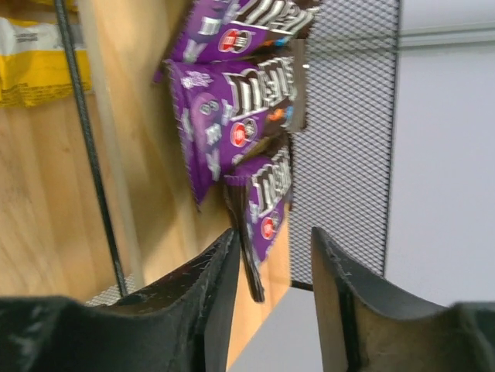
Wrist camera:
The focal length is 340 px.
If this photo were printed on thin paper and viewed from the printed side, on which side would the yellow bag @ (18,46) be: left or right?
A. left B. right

A

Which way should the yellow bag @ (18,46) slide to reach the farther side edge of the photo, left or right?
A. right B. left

A

